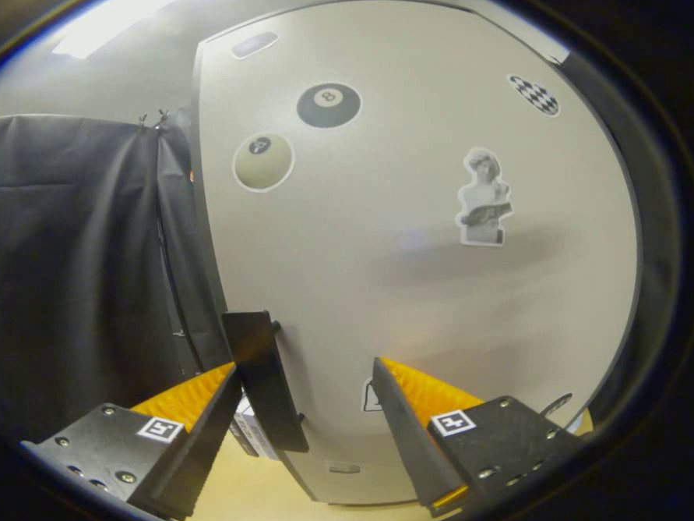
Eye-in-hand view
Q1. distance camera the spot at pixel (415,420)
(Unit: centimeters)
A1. 7.8 cm.

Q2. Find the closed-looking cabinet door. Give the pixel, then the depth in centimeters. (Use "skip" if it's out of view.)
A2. (412,232), 13.1 cm

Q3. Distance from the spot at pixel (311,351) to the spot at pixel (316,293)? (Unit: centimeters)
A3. 4.1 cm.

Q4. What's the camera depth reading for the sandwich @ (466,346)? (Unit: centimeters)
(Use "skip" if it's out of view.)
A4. skip

